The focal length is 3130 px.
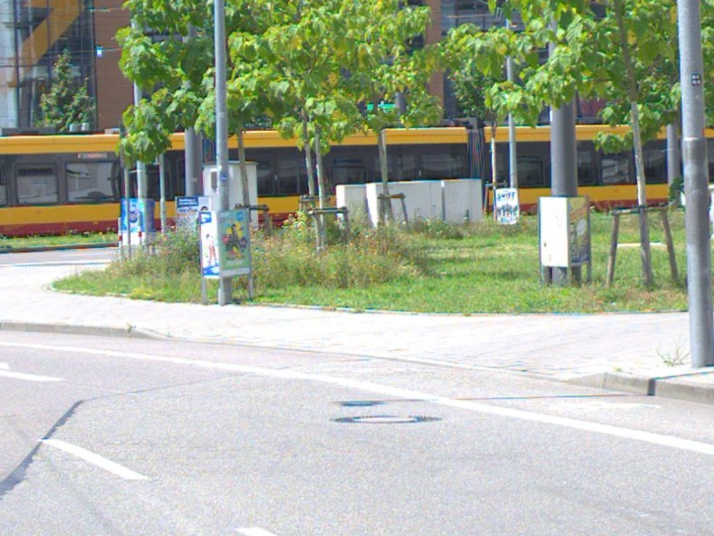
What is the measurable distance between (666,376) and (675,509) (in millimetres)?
9440

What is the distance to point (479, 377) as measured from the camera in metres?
27.8

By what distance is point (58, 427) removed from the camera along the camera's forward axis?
22032mm

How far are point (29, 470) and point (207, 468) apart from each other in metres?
1.06

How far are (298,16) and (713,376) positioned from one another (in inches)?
858

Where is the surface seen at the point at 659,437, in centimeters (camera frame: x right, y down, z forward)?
(200, 111, 2069)

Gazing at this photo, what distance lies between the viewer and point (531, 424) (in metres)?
21.8

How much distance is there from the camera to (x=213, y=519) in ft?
51.1

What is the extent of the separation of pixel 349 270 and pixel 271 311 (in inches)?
124

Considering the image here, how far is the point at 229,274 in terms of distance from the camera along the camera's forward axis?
41988mm

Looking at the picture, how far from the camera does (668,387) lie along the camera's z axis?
80.7 ft

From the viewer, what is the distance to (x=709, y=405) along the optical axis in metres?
23.8

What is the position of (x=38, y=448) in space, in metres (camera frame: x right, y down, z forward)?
(-2.05, 1.15, 20.17)

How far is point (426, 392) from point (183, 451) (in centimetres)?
610

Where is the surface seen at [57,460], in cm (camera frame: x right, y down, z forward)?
(-185, 118, 1933)

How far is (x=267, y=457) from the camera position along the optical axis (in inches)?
764

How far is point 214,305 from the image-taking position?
140 ft
